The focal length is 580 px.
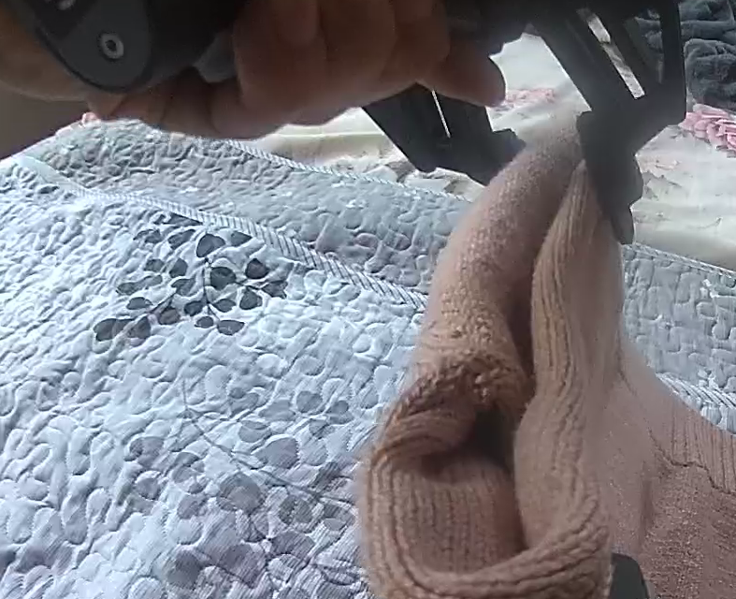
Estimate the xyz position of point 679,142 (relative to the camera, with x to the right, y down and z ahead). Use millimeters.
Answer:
(429, -237, 713)

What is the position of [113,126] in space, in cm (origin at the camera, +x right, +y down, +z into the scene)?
(-36.6, -24.0, 72.2)

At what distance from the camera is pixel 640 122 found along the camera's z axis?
0.171 metres

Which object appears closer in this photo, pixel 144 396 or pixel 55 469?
pixel 55 469

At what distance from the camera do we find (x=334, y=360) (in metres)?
0.423

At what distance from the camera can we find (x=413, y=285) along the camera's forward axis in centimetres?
49.2

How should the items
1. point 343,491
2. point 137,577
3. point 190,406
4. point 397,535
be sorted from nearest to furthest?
point 397,535 → point 137,577 → point 343,491 → point 190,406

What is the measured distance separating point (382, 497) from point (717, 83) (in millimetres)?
1020

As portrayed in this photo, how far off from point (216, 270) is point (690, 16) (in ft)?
3.503

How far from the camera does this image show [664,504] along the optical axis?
278 mm

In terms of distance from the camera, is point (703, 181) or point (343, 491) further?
point (703, 181)

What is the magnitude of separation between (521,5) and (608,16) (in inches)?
1.04

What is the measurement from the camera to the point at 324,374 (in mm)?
413

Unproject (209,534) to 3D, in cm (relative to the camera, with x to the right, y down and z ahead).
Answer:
(-9.5, 12.6, 29.6)

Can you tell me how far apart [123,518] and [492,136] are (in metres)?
0.287

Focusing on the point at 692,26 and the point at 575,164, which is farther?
the point at 692,26

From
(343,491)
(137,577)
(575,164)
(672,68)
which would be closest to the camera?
(672,68)

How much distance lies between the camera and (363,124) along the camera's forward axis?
71.6cm

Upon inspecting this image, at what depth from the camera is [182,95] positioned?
10.2cm

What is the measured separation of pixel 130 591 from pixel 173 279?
0.284 m

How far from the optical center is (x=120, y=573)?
27.5cm

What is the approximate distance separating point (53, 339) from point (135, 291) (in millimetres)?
85

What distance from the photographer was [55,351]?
0.422 m
